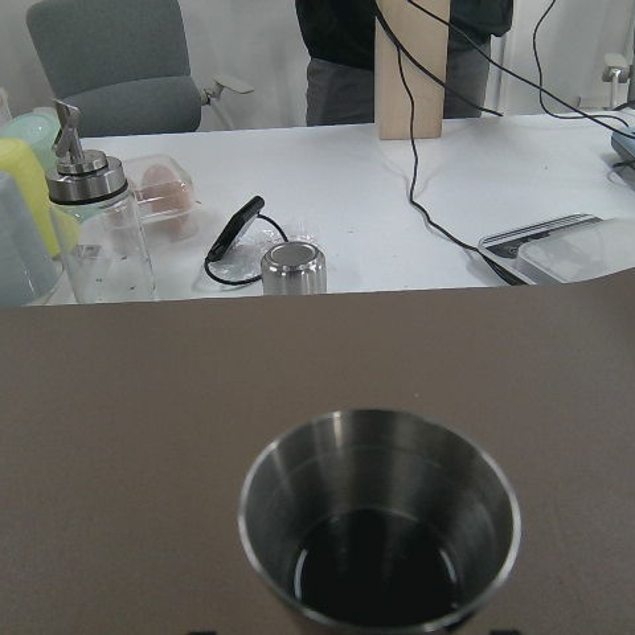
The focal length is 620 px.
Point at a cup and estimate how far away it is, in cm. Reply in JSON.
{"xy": [381, 525], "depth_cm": 13.1}
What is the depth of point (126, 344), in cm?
35.0
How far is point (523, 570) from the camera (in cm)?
22.2
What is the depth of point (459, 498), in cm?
12.1
